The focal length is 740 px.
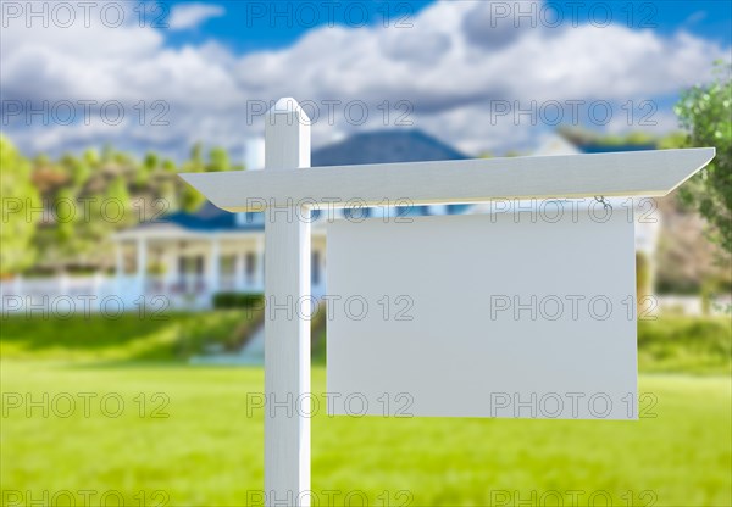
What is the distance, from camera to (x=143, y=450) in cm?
781

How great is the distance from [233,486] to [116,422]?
10.2 ft

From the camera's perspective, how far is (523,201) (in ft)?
8.91

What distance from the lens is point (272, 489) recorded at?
9.05 ft

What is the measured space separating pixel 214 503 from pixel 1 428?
157 inches

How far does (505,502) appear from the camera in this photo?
6145 mm

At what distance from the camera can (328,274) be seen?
278 cm

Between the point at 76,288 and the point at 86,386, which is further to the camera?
the point at 76,288

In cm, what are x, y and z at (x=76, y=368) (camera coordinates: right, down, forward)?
(-618, 246, 1588)

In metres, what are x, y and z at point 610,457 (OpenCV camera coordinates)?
(2.37, 1.98, 7.20)

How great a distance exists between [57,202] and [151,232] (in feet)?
26.8

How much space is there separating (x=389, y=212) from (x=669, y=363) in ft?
42.5

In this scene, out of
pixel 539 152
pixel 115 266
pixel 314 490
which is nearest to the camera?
pixel 314 490

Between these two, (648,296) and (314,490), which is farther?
(648,296)

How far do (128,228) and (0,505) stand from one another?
17225mm

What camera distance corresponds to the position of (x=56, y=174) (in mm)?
30391

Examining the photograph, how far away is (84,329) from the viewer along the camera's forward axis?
1828 cm

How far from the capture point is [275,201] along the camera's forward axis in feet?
9.05

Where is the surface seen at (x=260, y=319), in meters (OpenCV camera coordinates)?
(-2.49, 1.57, 17.58)

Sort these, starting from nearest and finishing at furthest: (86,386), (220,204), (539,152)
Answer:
(220,204) → (86,386) → (539,152)

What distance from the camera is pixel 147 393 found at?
1174 centimetres

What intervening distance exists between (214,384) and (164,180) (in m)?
19.3
